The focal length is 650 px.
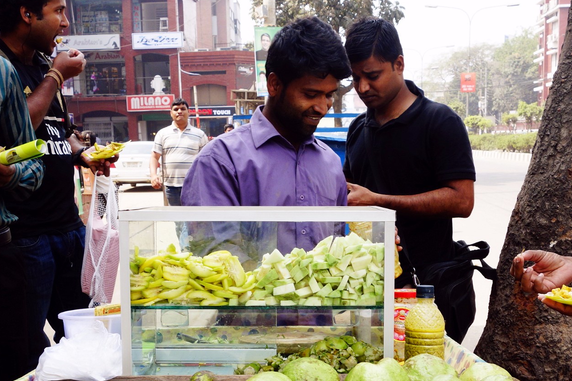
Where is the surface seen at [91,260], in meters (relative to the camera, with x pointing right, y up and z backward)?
(-1.00, -0.36, -3.27)

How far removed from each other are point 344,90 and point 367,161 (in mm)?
13489

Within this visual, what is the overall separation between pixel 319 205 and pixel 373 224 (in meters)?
0.62

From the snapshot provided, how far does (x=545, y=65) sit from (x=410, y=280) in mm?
73108

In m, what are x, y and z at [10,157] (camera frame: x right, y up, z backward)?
(-0.89, 0.11, -2.08)

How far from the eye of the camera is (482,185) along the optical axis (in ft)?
66.6

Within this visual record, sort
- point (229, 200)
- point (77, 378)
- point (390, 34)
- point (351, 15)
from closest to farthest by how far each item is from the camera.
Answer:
point (77, 378), point (229, 200), point (390, 34), point (351, 15)

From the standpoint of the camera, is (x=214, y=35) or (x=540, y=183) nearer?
(x=540, y=183)

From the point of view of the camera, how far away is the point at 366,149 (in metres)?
3.29

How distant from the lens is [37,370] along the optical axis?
204 cm

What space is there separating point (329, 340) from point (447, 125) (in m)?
1.37

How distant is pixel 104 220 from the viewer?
3369 millimetres

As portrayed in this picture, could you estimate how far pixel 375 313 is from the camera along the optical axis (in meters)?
2.06

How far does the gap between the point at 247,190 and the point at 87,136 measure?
6.61ft

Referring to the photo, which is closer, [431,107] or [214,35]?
[431,107]

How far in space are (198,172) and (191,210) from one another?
482 millimetres

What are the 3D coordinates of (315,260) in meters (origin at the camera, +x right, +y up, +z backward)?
(0.09, -0.22, -2.04)

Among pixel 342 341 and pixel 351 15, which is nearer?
pixel 342 341

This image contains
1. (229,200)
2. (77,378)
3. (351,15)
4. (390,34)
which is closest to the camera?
(77,378)

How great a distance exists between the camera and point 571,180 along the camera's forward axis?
10.9 ft

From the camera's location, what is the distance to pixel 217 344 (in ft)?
6.80

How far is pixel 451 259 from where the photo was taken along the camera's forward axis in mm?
3087

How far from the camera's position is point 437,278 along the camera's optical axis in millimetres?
2899
